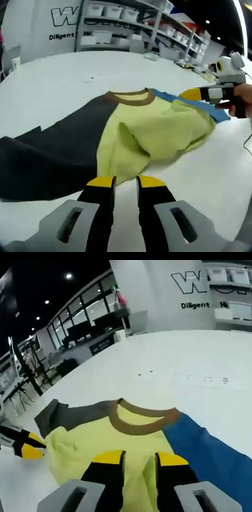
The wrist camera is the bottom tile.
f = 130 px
What's the distance to point x=167, y=296 from the camera position? A rough figure will do. Roughly 74 inches.
What's the distance to point x=225, y=375 from the camera position? A rough figure will do. Roughly 9 inches.
What's the distance to the shirt @ x=118, y=441 from the camera position? A rough figure will do. Roughly 8 inches.
